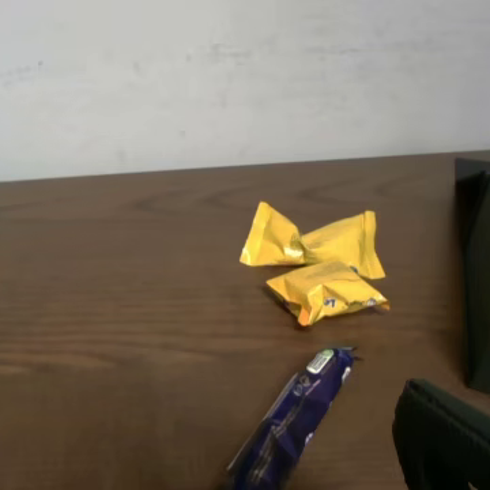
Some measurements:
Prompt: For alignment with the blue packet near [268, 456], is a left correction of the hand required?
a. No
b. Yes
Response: a. No

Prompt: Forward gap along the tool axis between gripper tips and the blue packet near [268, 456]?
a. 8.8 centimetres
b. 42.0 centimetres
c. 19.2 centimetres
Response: a. 8.8 centimetres

